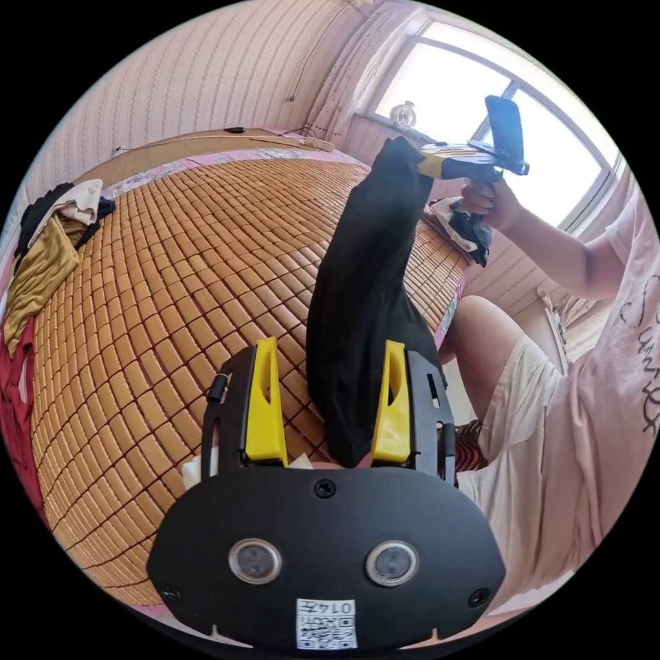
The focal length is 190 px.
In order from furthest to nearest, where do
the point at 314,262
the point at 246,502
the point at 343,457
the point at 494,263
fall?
the point at 494,263
the point at 314,262
the point at 343,457
the point at 246,502

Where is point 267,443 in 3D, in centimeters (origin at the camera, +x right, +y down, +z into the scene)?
(-2.4, 3.9, 6.2)

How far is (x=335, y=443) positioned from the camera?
184mm

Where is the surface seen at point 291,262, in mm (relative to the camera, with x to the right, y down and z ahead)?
(-69, -124, 303)

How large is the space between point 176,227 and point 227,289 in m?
0.21

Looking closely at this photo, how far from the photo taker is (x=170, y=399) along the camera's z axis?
0.15 m

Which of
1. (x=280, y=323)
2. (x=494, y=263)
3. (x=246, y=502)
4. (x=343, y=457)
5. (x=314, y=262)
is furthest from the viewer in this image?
(x=494, y=263)

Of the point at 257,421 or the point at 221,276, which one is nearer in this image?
the point at 257,421

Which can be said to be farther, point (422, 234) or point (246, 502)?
point (422, 234)

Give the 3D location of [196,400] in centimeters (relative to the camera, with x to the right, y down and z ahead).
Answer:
(-14.2, 6.5, 16.6)

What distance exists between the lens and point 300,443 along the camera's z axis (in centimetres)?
18.3

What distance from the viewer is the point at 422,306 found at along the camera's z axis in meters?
0.37

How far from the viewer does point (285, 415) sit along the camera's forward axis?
7.59 inches

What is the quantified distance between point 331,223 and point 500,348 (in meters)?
0.48

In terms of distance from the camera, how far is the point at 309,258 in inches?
12.75

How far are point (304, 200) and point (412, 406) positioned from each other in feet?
1.78

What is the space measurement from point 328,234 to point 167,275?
0.32 metres

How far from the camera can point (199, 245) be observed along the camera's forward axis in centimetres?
25.8

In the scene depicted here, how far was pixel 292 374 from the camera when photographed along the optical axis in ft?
0.71

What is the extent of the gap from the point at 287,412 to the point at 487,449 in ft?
1.19

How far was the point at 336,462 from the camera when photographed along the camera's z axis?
7.28 inches

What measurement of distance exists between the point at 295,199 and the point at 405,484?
1.858 feet

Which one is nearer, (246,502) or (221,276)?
(246,502)
